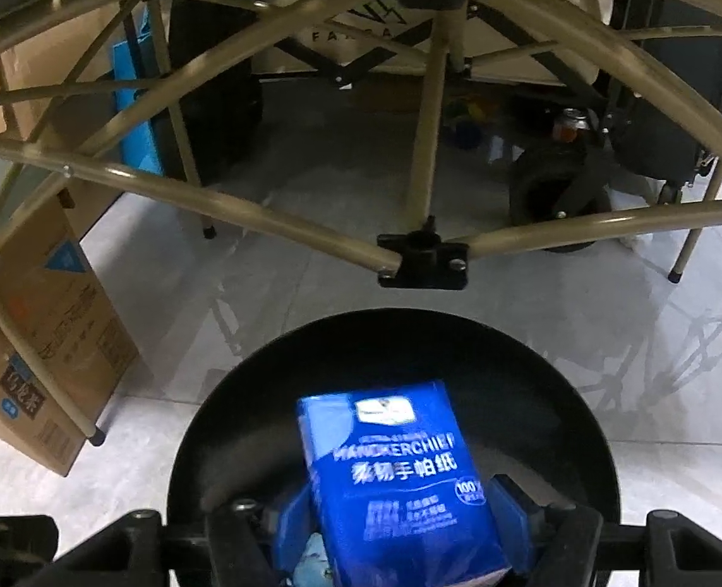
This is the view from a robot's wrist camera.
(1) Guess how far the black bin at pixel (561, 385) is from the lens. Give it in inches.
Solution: Looks like 8.9in.
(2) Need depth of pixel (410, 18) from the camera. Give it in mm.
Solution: 602mm from the camera.
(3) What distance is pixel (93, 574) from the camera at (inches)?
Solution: I'd estimate 2.3in.
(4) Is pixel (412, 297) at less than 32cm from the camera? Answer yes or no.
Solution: no
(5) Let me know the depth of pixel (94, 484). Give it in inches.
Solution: Close to 19.0in.
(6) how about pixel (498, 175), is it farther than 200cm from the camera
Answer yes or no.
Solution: no
